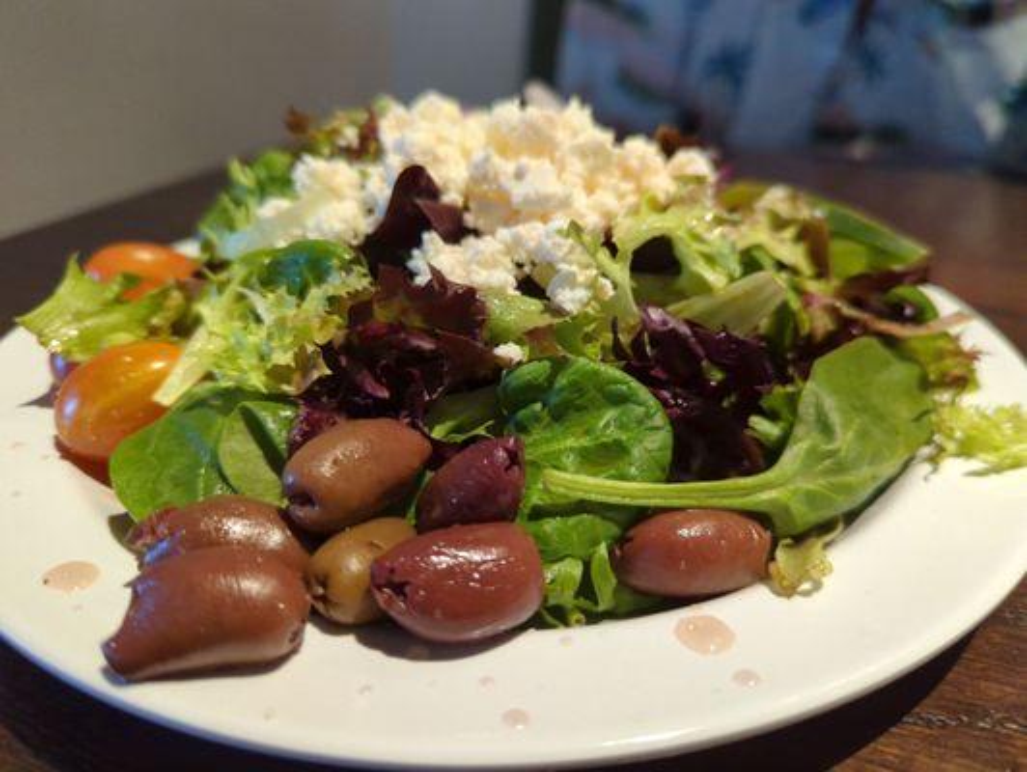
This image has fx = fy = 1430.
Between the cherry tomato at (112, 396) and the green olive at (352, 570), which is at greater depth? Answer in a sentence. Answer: The farther one is the cherry tomato.
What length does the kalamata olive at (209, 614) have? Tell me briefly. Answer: Roughly 1.0 in.
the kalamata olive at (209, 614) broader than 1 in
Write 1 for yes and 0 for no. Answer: 0
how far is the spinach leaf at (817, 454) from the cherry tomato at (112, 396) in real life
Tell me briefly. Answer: Straight line: 4.4 in.
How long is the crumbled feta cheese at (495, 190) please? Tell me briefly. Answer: close to 3.1 in
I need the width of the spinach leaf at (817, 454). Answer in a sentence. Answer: My estimate is 0.9 in.
